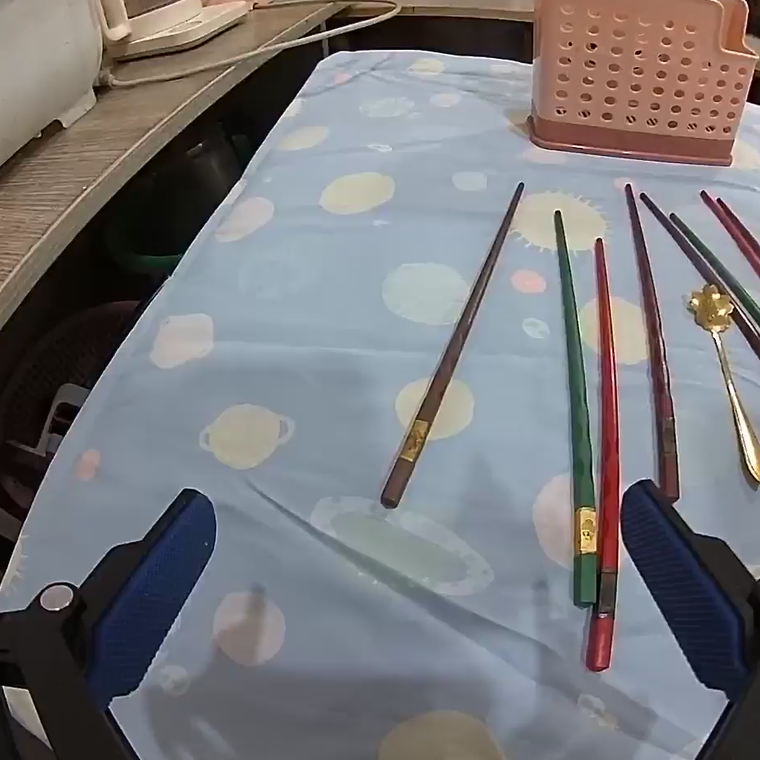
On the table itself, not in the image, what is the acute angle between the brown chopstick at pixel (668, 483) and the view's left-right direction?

Approx. 76 degrees

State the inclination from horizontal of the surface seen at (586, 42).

Approx. 90 degrees

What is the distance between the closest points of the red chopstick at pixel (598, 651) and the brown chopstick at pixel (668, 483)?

Approx. 18 mm

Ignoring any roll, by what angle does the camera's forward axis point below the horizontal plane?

Approx. 54 degrees

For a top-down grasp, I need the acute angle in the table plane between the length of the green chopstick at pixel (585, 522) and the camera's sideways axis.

Approx. 84 degrees

